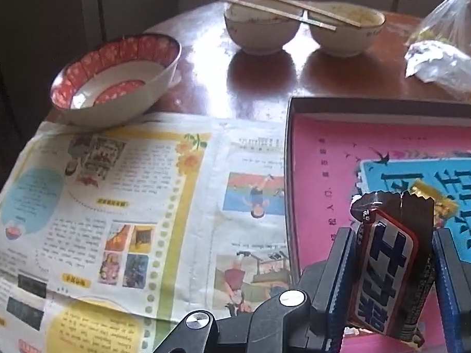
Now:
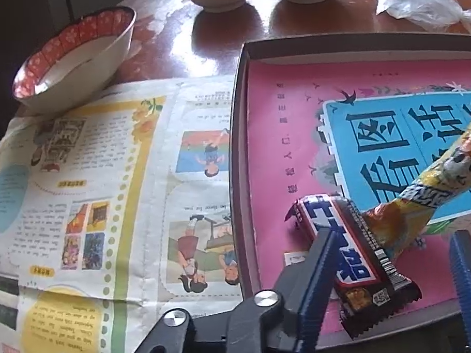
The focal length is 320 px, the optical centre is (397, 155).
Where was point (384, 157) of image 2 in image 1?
hidden
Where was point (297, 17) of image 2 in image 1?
[330, 70]
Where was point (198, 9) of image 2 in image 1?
[236, 47]
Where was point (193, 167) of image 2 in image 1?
[240, 207]
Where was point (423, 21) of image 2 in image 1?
[447, 85]
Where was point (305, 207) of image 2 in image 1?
hidden
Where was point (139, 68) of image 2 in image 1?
[179, 100]
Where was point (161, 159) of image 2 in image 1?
[208, 195]
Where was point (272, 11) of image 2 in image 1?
[306, 60]
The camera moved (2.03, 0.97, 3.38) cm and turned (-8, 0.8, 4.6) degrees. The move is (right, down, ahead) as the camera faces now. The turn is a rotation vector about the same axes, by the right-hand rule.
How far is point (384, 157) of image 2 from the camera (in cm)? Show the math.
Same point in image 1: hidden, so can't triangulate
Estimated depth ≈ 21.6 cm
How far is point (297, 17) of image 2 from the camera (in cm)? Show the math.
Same point in image 1: (330, 70)
Lens distortion: too large to triangulate
Estimated depth ≈ 35.7 cm
